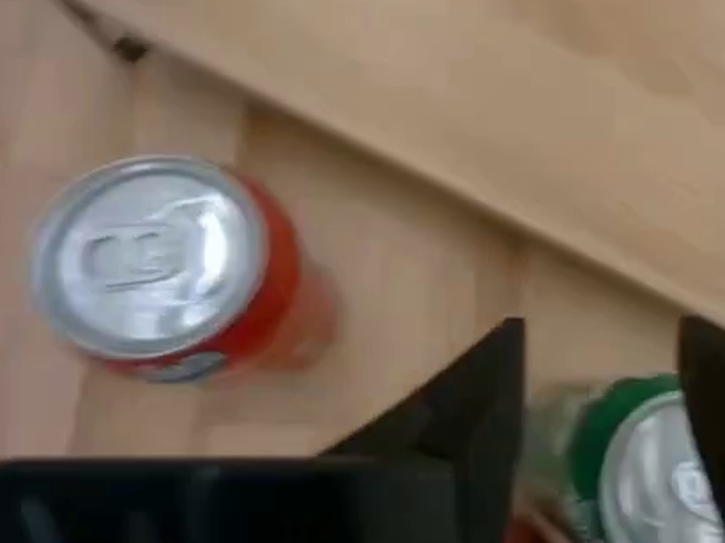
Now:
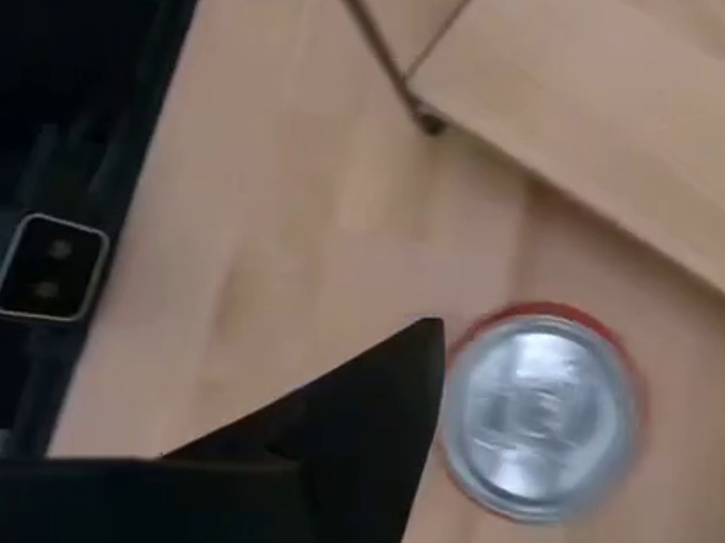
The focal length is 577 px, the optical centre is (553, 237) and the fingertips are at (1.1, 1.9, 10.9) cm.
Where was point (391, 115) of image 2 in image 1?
[79, 48]
